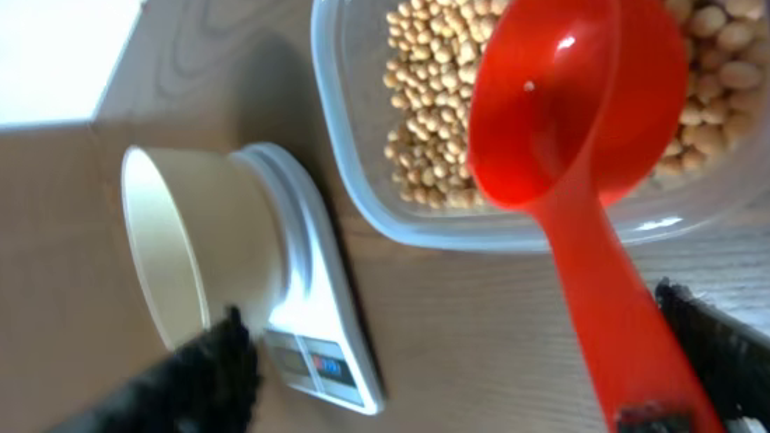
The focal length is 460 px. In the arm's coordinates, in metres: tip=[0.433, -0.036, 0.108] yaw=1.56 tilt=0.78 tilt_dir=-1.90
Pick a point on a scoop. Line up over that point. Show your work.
Scoop: at (559, 41)
Going straight down, the gripper lands at: (647, 224)
Error right in the picture ≈ -0.009 m
Error up in the picture ≈ 0.066 m
Picture right, in the arm's axes = (cos(yaw), sin(yaw)) = (cos(1.56), sin(1.56)) = (0.011, 1.000)
Picture up, in the arm's axes = (-sin(yaw), cos(yaw)) = (-1.000, 0.011)
Move = error right * picture right + error up * picture up = -0.009 * (0.011, 1.000) + 0.066 * (-1.000, 0.011) = (-0.066, -0.008) m
Target = tip + move = (0.433, -0.036) + (-0.066, -0.008) = (0.367, -0.044) m
Distance to move = sqrt((-0.066)^2 + (-0.008)^2) = 0.066 m
Lined up before moving (within 0.02 m)? 0.066 >= 0.02, so no
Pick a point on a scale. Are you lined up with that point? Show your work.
Scale: at (312, 339)
Going straight down, the gripper lands at: (647, 224)
Error right in the picture ≈ -0.240 m
Error up in the picture ≈ -0.146 m
Picture right, in the arm's axes = (cos(yaw), sin(yaw)) = (cos(1.56), sin(1.56)) = (0.011, 1.000)
Picture up, in the arm's axes = (-sin(yaw), cos(yaw)) = (-1.000, 0.011)
Move = error right * picture right + error up * picture up = -0.240 * (0.011, 1.000) + (-0.146) * (-1.000, 0.011) = (0.143, -0.242) m
Target = tip + move = (0.433, -0.036) + (0.143, -0.242) = (0.576, -0.278) m
Distance to move = sqrt(0.143^2 + (-0.242)^2) = 0.281 m
Lined up (within 0.02 m)? 0.281 >= 0.02, so no
